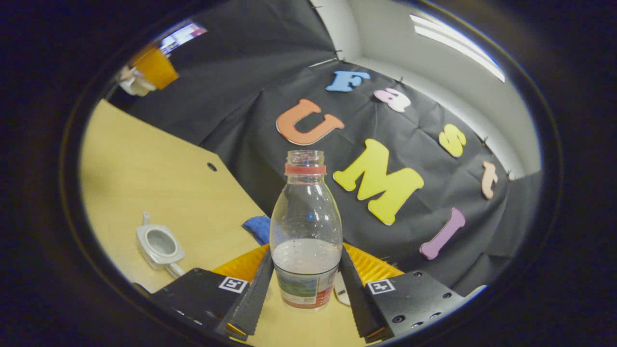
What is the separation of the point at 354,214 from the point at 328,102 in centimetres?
76.1

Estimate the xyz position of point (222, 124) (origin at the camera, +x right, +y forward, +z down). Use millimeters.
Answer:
(-595, 876, -415)

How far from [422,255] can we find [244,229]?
2.393 ft

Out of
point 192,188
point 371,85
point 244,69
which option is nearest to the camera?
point 192,188

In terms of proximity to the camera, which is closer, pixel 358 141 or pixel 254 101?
pixel 358 141

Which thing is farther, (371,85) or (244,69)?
(371,85)

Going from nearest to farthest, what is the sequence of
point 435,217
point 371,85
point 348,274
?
point 348,274 < point 435,217 < point 371,85

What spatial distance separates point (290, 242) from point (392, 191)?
630 mm

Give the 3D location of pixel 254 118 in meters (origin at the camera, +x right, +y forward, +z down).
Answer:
(-0.344, 0.855, -0.419)

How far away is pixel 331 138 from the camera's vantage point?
0.761m

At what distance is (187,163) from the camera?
1.522 ft

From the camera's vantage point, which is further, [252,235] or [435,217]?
[435,217]

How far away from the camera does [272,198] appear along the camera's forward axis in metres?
0.702

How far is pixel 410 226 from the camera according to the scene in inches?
20.68

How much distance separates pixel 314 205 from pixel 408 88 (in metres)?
1.312

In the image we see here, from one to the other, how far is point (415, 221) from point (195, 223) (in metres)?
0.784

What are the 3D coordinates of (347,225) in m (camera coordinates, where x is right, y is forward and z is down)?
(0.160, 0.600, 0.225)

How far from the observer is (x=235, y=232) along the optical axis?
0.388 metres

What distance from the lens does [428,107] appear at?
0.724 meters

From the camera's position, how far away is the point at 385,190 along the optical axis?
2.015 ft

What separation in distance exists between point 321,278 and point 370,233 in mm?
563

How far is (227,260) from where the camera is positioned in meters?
0.272

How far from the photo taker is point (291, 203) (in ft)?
0.342
